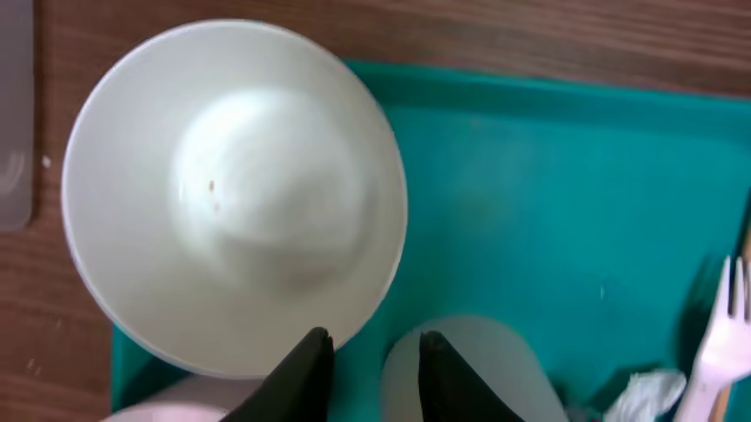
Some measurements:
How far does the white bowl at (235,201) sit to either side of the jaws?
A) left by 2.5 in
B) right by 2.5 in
A)
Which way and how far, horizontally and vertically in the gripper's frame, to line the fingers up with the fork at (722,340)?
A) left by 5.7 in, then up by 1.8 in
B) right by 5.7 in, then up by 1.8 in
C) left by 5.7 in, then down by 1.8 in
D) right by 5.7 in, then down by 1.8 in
D)
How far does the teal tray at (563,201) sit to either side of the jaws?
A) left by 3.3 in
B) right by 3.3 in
B)
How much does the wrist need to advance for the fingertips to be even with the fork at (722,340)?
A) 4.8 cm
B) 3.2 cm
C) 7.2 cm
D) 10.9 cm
A)
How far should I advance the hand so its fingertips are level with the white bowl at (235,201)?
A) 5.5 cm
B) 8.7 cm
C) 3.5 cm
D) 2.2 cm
B)
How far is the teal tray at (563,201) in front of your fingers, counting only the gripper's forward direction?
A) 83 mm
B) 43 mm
A)
